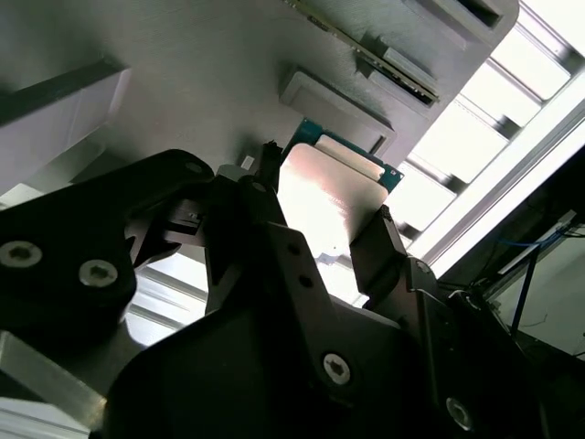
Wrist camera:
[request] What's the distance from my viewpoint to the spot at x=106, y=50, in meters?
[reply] Maybe 0.165 meters.
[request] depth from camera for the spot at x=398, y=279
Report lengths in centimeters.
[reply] Looks like 12.4 centimeters.
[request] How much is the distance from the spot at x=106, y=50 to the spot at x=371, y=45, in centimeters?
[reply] I get 12.2 centimeters.
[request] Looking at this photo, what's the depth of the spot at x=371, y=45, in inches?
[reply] That's 6.4 inches.
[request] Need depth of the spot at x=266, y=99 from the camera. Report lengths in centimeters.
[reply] Approximately 17.7 centimeters.
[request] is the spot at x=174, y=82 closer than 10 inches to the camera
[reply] Yep
